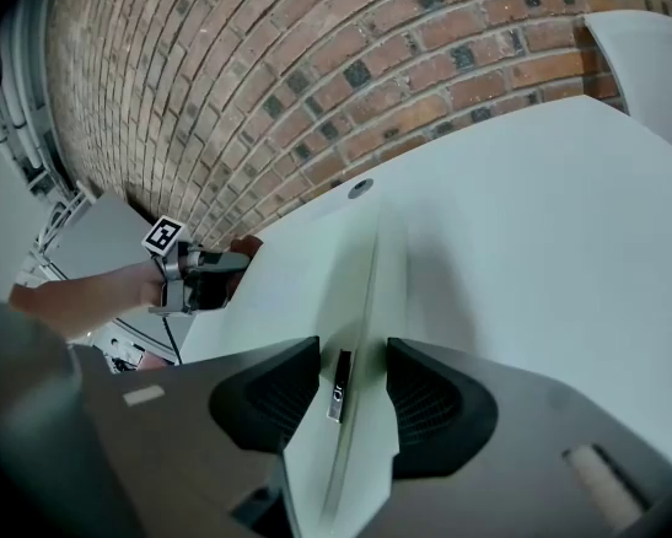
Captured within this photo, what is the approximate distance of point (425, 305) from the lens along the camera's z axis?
145 mm

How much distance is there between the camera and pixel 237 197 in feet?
1.862

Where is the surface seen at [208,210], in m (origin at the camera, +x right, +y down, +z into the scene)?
(-0.529, -0.227, 0.672)

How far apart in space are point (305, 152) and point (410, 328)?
42.3 cm

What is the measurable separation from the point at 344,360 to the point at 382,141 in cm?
39.1

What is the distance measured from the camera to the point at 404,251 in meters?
0.177

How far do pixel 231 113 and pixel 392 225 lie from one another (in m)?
0.479

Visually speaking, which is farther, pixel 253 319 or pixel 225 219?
pixel 225 219

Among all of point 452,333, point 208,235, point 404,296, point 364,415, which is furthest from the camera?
point 208,235

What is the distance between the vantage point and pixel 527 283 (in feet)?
0.312

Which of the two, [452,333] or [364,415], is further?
[452,333]

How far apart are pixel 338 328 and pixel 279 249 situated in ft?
0.388

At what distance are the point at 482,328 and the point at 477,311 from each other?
0.53 inches

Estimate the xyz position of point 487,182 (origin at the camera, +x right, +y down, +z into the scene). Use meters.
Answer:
(0.168, -0.095, 0.154)

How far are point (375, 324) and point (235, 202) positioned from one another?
26.27 inches

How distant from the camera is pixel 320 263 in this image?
0.145m

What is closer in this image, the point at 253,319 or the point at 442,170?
the point at 253,319

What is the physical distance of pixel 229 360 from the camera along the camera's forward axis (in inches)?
2.74

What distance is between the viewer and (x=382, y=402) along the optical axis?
3.96 inches

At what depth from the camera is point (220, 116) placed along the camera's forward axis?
0.335 m

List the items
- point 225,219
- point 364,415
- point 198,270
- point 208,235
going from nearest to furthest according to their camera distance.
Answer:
point 364,415 → point 198,270 → point 225,219 → point 208,235

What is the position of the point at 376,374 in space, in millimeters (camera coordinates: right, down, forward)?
(22, 62, 101)

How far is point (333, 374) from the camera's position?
0.335 ft
